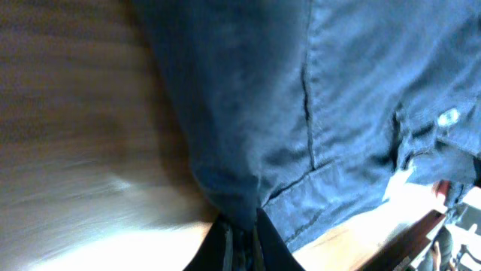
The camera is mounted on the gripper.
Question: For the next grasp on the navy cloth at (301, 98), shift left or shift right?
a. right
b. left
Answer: a.

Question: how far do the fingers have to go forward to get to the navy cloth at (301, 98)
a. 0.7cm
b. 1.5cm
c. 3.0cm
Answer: c.

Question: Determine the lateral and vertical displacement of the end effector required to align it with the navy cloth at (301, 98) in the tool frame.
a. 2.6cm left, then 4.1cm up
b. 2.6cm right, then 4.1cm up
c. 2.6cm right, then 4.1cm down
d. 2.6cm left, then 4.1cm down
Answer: b.

